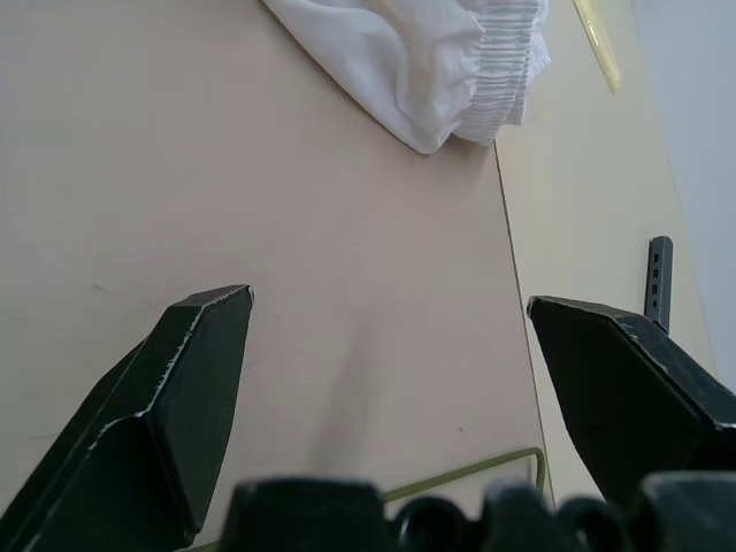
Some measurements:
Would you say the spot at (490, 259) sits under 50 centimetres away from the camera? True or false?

true

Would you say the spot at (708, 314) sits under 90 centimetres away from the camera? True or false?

true

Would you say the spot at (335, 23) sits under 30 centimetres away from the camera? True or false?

true

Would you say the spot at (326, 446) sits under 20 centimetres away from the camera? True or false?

true

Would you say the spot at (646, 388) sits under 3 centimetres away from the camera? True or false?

false

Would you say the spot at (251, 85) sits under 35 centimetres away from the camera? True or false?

true

